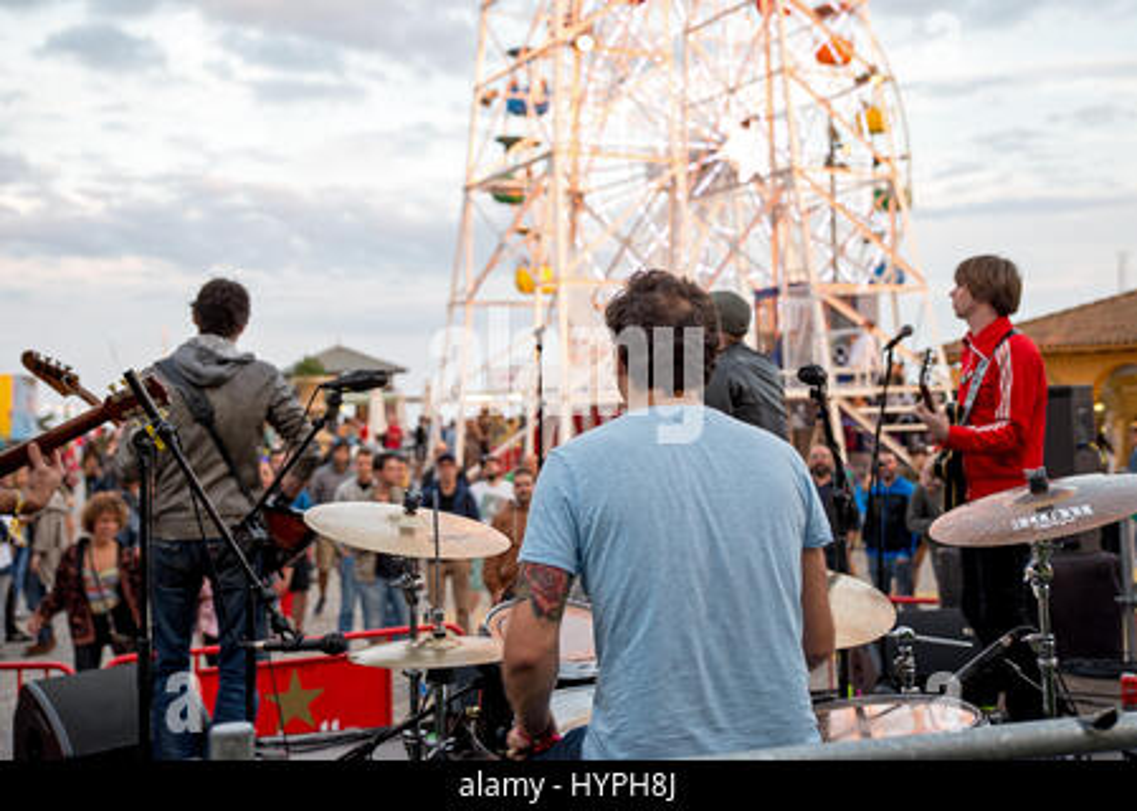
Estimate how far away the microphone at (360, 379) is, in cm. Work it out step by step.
Edges: (320, 384), (388, 384)
Actual size across the view ≈ 27.2 cm
Size in pixels = 388 - 320 = 68 px
Focal length ≈ 1150 px
Distance = focal length · actual size / size in pixels = 1150 · 27.2 / 68 = 460.0 cm
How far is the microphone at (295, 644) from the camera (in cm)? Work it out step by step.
Edges: (253, 644), (349, 644)
Actual size across the view ≈ 32.5 cm
Size in pixels = 349 - 253 = 96 px
Distance = focal length · actual size / size in pixels = 1150 · 32.5 / 96 = 389.3 cm
